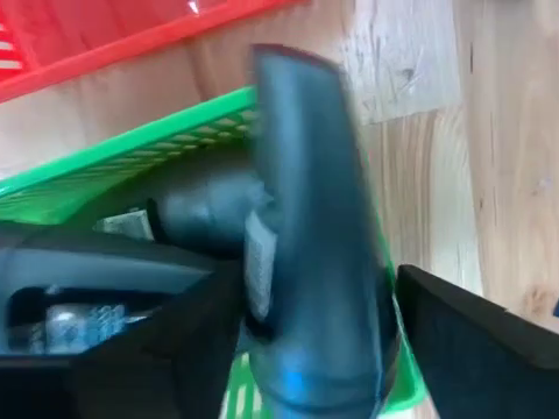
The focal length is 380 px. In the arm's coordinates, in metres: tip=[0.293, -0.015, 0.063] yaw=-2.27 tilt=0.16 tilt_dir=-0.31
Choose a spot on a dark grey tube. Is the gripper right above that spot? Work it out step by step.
Dark grey tube: pixel (312, 234)
Where the gripper would land: (321, 278)
Offset right in the image ≈ -0.003 m
Offset up in the image ≈ 0.019 m
Image right, in the arm's axes = (cos(yaw), sin(yaw)) = (cos(-2.27), sin(-2.27)) = (-0.644, -0.765)
Image up, in the arm's axes = (-sin(yaw), cos(yaw)) = (0.765, -0.644)
Move = offset right * image right + offset up * image up = -0.003 * (-0.644, -0.765) + 0.019 * (0.765, -0.644) = (0.016, -0.010) m
Target = tip + move = (0.293, -0.015) + (0.016, -0.010) = (0.309, -0.025) m
Length of the move = sqrt(0.016^2 + (-0.010)^2) = 0.019 m
Lined up (within 0.02 m)? 0.019 < 0.02, so yes
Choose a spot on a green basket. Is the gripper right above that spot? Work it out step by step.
Green basket: pixel (144, 153)
Where the gripper would land: (321, 278)
Offset right in the image ≈ -0.052 m
Offset up in the image ≈ 0.036 m
Image right, in the arm's axes = (cos(yaw), sin(yaw)) = (cos(-2.27), sin(-2.27)) = (-0.644, -0.765)
Image up, in the arm's axes = (-sin(yaw), cos(yaw)) = (0.765, -0.644)
Move = offset right * image right + offset up * image up = -0.052 * (-0.644, -0.765) + 0.036 * (0.765, -0.644) = (0.061, 0.017) m
Target = tip + move = (0.293, -0.015) + (0.061, 0.017) = (0.354, 0.002) m
Length of the move = sqrt(0.061^2 + 0.017^2) = 0.063 m
Lined up (within 0.02 m)? 0.063 >= 0.02, so no
